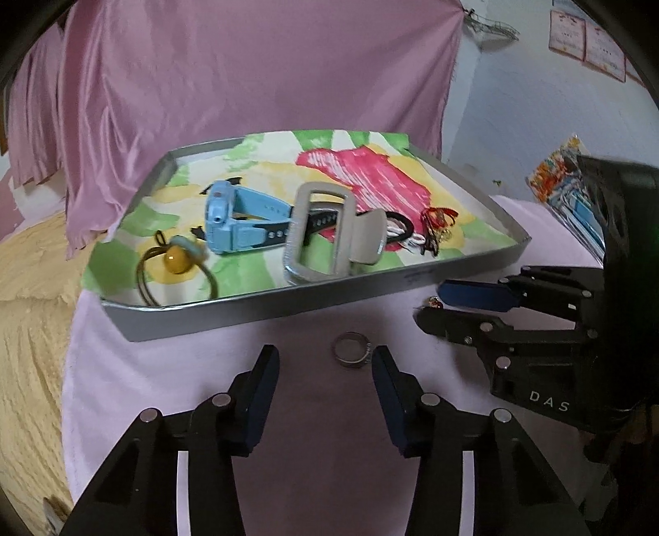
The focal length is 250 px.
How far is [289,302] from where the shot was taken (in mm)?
130

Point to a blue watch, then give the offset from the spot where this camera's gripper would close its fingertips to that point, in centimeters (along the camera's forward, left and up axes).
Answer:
[231,223], offset (1.5, 5.8, 7.4)

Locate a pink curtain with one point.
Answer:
(247, 70)

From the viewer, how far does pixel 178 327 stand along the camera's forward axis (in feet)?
0.391

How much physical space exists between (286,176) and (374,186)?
0.329ft

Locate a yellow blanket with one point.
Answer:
(29, 289)

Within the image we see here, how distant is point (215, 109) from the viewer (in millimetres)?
626

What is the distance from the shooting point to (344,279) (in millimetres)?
125

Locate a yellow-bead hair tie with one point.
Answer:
(173, 264)

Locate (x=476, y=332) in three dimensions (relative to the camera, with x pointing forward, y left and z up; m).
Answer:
(0.113, -0.078, -0.023)

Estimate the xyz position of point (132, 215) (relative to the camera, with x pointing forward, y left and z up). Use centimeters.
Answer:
(15.3, 15.5, 5.7)

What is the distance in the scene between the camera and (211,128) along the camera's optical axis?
2.166 ft

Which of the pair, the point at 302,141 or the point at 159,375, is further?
the point at 302,141

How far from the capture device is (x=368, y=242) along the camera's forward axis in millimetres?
135

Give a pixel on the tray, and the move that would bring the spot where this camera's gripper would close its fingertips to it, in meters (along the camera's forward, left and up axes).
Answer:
(264,307), offset (-0.004, 0.031, 0.024)

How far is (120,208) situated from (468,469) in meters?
0.823

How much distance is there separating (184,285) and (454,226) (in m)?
0.253

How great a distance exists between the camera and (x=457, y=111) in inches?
38.98

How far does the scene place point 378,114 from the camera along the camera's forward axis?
2.730 ft

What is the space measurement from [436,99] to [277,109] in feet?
2.406

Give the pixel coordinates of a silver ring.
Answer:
(351, 349)

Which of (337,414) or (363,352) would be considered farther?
(363,352)

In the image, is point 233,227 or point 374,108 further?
point 374,108
